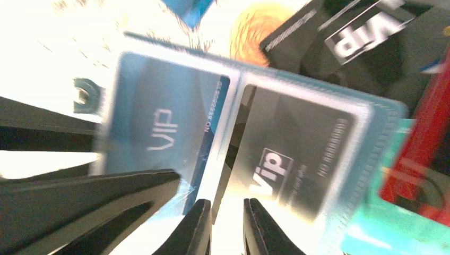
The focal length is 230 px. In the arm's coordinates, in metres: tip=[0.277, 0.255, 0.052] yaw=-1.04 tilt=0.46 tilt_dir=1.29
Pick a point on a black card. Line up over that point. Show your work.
Black card: pixel (294, 139)
Going straight down, the gripper lands at: (248, 187)
Error right in the picture: about 0.023 m
Error up in the picture: about 0.028 m
Picture right, in the arm's axes = (cos(yaw), sin(yaw)) = (cos(-1.04), sin(-1.04)) = (0.506, -0.862)
Picture up, in the arm's axes = (-sin(yaw), cos(yaw)) = (0.862, 0.506)
Move = error right * picture right + error up * picture up = 0.023 * (0.506, -0.862) + 0.028 * (0.862, 0.506) = (0.036, -0.006) m
Target = tip + move = (0.277, 0.255) + (0.036, -0.006) = (0.313, 0.249) m
Length of the move = sqrt(0.036^2 + (-0.006)^2) = 0.036 m
Lined up to begin with (within 0.02 m)? 0.036 >= 0.02, so no
